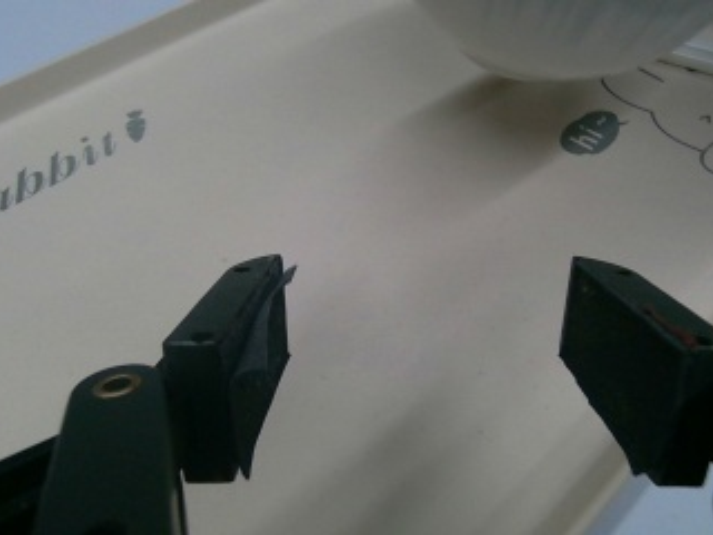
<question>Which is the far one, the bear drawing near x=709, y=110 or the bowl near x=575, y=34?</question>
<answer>bear drawing</answer>
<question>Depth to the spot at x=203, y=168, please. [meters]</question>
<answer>0.196</answer>
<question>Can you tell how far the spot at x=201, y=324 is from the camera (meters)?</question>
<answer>0.075</answer>
